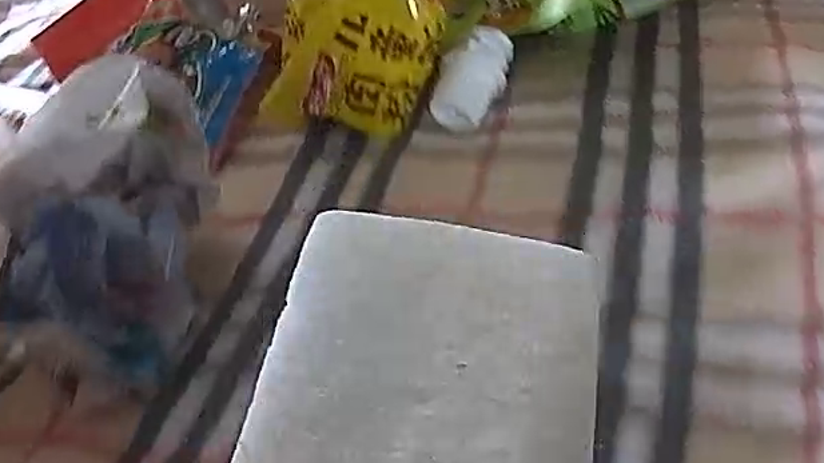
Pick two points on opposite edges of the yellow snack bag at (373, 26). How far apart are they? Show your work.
Physical span ≈ 4.6 cm
Edge pixels: (286, 8), (450, 43)
Span in pixels = √((450 − 286)² + (43 − 8)²) = 168 px
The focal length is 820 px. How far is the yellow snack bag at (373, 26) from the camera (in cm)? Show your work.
Depth = focal length × physical span ÷ span in pixels = 820 × 4.6 ÷ 168 = 22.5 cm
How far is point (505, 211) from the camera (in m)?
0.19
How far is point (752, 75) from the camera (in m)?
0.20
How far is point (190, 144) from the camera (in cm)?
17.4
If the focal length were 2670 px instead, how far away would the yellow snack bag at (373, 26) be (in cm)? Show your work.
Depth = focal length × physical span ÷ span in pixels = 2670 × 4.6 ÷ 168 = 73.1 cm
